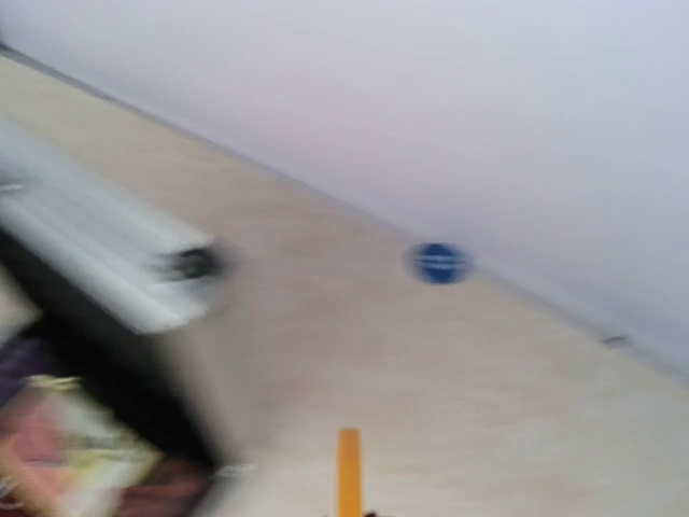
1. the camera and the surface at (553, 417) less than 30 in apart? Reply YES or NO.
YES
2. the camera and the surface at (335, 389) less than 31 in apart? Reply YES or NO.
YES
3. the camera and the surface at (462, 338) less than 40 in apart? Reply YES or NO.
YES
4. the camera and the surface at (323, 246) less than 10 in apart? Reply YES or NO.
NO
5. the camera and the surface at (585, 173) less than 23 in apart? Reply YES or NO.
YES
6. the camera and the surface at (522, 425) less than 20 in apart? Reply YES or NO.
YES
